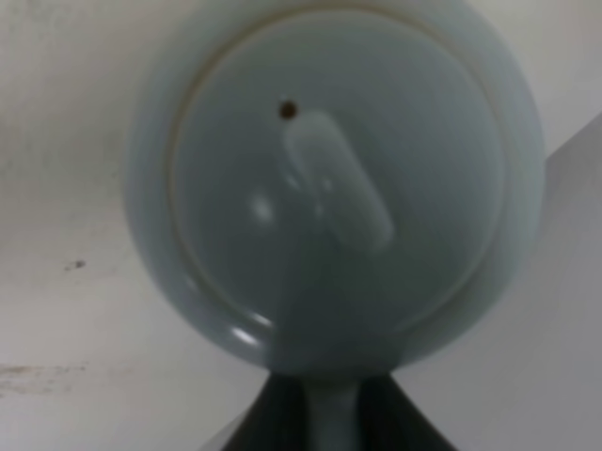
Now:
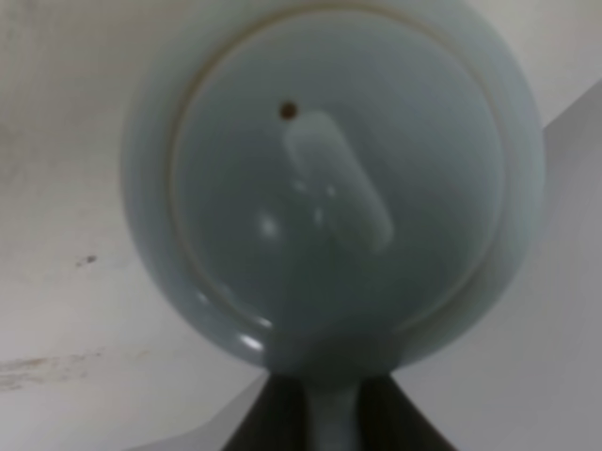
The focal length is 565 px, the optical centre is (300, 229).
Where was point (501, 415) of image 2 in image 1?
out of view
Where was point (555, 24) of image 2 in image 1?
[542, 60]
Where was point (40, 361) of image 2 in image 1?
[24, 369]
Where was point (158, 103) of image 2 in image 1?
[150, 108]
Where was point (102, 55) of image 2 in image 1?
[98, 57]
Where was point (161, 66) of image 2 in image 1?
[154, 72]
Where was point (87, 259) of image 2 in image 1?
[76, 264]
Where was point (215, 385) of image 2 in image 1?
[202, 413]
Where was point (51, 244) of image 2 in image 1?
[40, 245]
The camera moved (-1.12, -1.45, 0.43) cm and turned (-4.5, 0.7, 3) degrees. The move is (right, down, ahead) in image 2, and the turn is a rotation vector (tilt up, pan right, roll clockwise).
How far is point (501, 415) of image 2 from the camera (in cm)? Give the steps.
In image 1: out of view, so can't triangulate
Depth ~ 42.8 cm
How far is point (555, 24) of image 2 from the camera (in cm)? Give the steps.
In image 1: (542, 60)
Lens distortion: small
Corrected for the turn = (542, 60) rotated by (4.5, -0.7, -3) degrees = (530, -1)
Disparity in x = 530 - 555 = -25 px
Pixels from centre = 530 - 300 = 230 px
Depth = (focal length * move right - pixels from centre * move ahead) / disparity = (565 * (-1.12) - 230 * 0.43) / (-25) = (-632.8 - 98.9) / (-25) = -731.7 / (-25) = 29.3 cm
